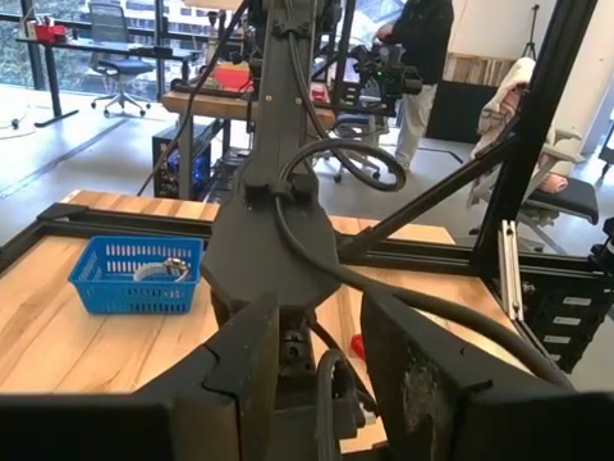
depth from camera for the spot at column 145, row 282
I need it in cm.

49.1 centimeters

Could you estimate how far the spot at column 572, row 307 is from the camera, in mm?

723 millimeters

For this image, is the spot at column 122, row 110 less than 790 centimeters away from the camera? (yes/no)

yes

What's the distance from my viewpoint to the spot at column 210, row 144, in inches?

102.0 inches

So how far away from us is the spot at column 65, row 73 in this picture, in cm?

433.4 centimeters

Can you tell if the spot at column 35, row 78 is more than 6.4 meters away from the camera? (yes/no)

no

